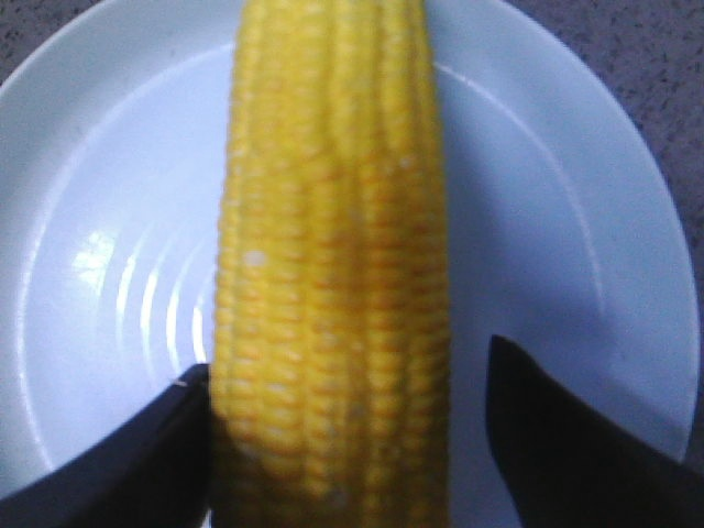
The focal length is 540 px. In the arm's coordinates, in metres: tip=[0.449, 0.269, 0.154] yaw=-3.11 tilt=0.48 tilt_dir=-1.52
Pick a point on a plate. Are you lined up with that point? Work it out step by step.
Plate: at (98, 221)
Spot straight below the gripper: (362, 399)
Gap right in the image ≈ -0.068 m
Gap up in the image ≈ 0.044 m
Image right, in the arm's axes = (cos(yaw), sin(yaw)) = (cos(-3.11), sin(-3.11)) = (-1.000, -0.032)
Image up, in the arm's axes = (-sin(yaw), cos(yaw)) = (0.032, -1.000)
Move = gap right × image right + gap up × image up = -0.068 × (-1.000, -0.032) + 0.044 × (0.032, -1.000) = (0.069, -0.042) m
Goal = tip + move = (0.449, 0.269) + (0.069, -0.042) = (0.518, 0.227) m
Distance to move = √(0.069² + (-0.042)²) = 0.081 m
Lined up (within 0.02 m)? 0.081 ≥ 0.02, so no
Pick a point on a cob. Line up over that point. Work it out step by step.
Cob: at (330, 274)
Spot straight below the gripper: (362, 399)
Gap right in the image ≈ -0.005 m
Gap up in the image ≈ 0.025 m
Image right, in the arm's axes = (cos(yaw), sin(yaw)) = (cos(-3.11), sin(-3.11)) = (-1.000, -0.032)
Image up, in the arm's axes = (-sin(yaw), cos(yaw)) = (0.032, -1.000)
Move = gap right × image right + gap up × image up = -0.005 × (-1.000, -0.032) + 0.025 × (0.032, -1.000) = (0.006, -0.025) m
Goal = tip + move = (0.449, 0.269) + (0.006, -0.025) = (0.455, 0.244) m
Distance to move = √(0.006² + (-0.025)²) = 0.026 m
Lined up already (within 0.02 m)? 0.026 ≥ 0.02, so no
